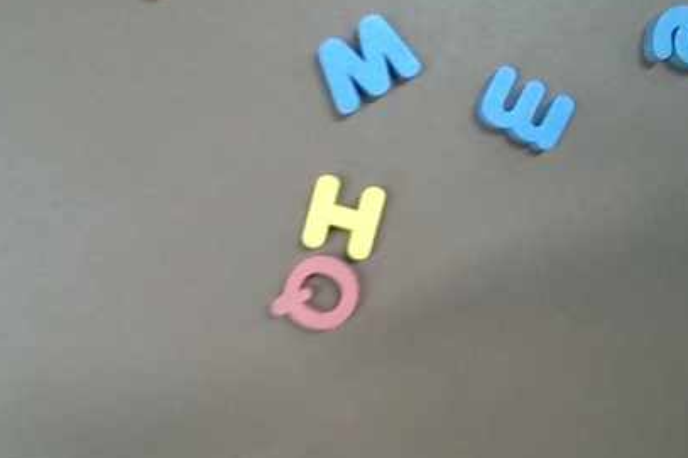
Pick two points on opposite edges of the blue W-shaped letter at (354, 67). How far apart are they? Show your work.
True size ≈ 3.6 cm
Endpoints: (326, 84), (401, 39)
Size in the image = √((401 − 326)² + (84 − 39)²) = 87 px
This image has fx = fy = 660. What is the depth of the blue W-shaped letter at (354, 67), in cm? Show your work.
Distance from the camera = focal length × true size ÷ size in the image = 660 × 3.6 ÷ 87 = 27.3 cm
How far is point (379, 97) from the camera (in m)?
0.283
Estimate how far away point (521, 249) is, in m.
0.289
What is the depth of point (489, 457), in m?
0.300
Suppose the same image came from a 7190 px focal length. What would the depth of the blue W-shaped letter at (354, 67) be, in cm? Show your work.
Distance from the camera = focal length × true size ÷ size in the image = 7190 × 3.6 ÷ 87 = 297.5 cm
